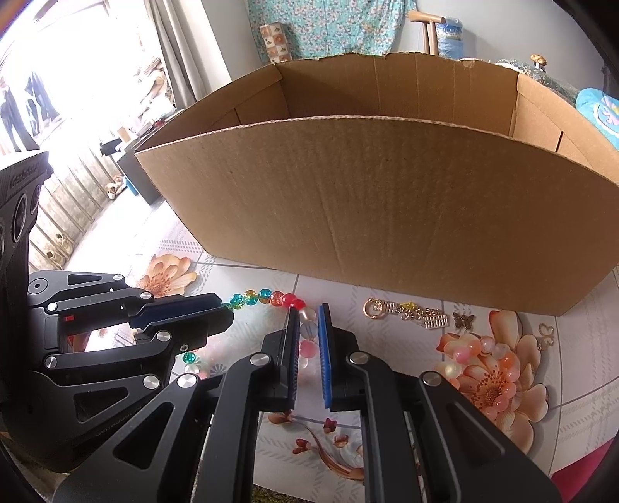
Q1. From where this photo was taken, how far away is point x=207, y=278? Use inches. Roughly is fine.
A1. about 7 in

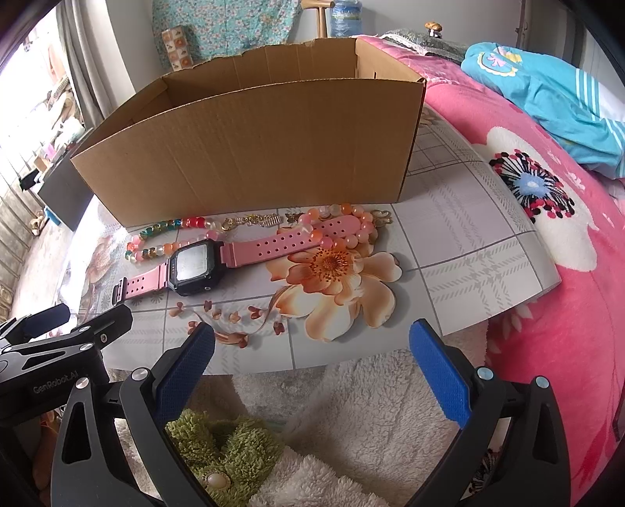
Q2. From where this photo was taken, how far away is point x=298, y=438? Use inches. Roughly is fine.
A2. about 6 in

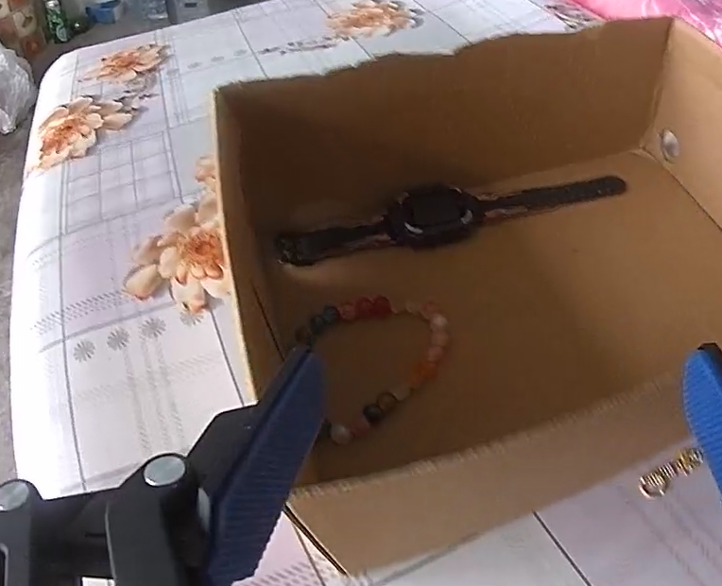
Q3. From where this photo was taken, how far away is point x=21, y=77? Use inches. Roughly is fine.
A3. about 54 in

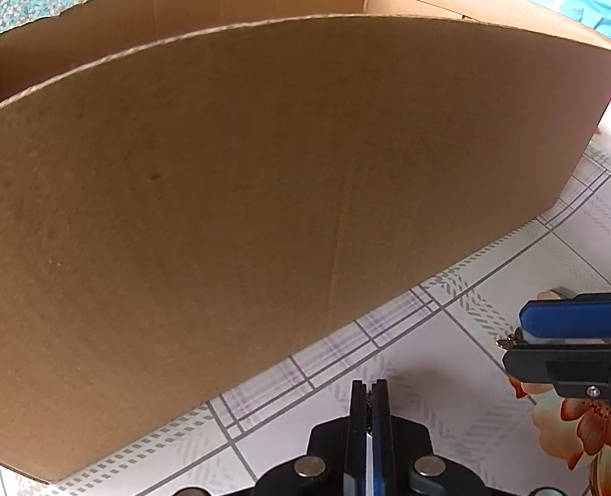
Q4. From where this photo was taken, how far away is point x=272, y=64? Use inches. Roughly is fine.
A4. about 2 in

